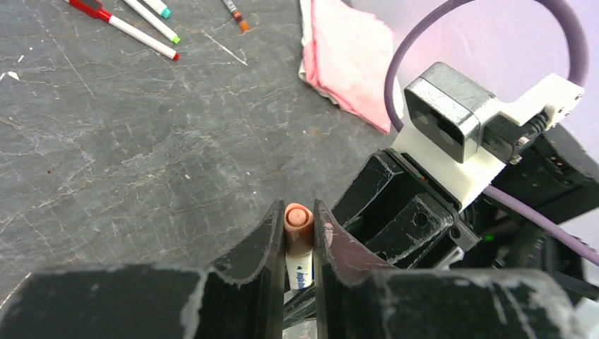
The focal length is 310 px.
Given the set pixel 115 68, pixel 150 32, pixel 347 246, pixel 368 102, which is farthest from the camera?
pixel 368 102

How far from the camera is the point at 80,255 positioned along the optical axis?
0.781ft

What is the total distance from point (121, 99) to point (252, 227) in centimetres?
18.6

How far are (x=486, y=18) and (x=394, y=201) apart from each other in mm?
529

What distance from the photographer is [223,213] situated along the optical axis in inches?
12.87

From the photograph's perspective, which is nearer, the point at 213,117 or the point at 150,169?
the point at 150,169

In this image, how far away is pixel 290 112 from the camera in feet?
1.450

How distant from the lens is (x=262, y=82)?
424 millimetres

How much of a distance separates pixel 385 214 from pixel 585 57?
12.8 cm

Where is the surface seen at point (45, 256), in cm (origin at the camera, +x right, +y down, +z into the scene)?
(-19.3, 6.4, 22.5)

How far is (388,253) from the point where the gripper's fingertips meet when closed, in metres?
0.061

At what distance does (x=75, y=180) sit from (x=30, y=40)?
0.130m

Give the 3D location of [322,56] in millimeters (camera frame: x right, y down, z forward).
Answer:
(28, -180, 481)

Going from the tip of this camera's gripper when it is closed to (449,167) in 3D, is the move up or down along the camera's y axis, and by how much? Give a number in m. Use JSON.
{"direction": "up", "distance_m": 0.021}

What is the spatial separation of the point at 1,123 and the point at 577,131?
2.300ft

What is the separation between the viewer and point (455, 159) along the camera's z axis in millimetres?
173

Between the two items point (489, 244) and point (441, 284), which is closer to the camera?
point (441, 284)

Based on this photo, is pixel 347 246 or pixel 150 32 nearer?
pixel 347 246

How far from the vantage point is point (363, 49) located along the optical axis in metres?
0.562

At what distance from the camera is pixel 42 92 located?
0.255 metres

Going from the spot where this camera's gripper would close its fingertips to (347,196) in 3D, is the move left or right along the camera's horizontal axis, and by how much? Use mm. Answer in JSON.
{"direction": "right", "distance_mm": 29}

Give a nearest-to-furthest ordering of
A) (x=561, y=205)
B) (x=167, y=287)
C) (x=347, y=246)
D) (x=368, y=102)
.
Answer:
(x=167, y=287), (x=347, y=246), (x=561, y=205), (x=368, y=102)

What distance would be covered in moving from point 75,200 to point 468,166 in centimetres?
29.0

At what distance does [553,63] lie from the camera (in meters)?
0.482

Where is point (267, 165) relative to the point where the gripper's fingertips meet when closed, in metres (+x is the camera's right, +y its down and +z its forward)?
(-0.045, -0.025, 0.236)

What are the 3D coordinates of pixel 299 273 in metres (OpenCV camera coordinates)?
(-0.002, 0.053, 0.157)

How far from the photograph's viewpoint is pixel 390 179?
7.04 inches
